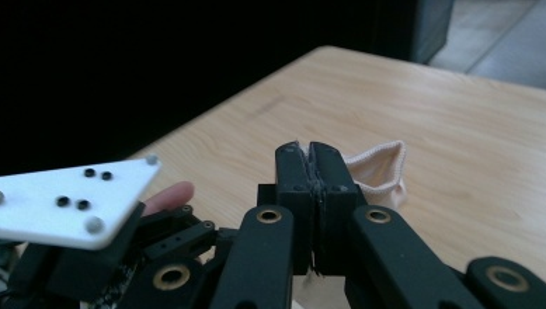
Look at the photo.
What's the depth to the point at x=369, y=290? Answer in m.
0.067
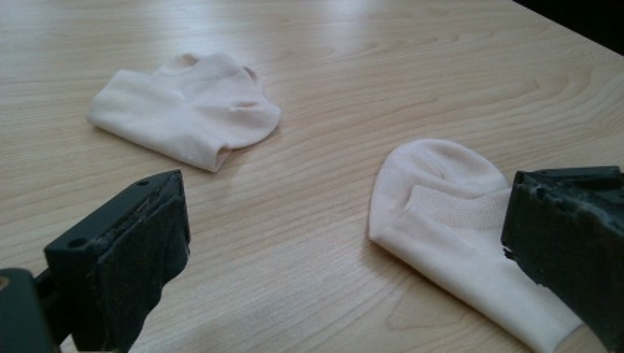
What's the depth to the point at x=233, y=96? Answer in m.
0.203
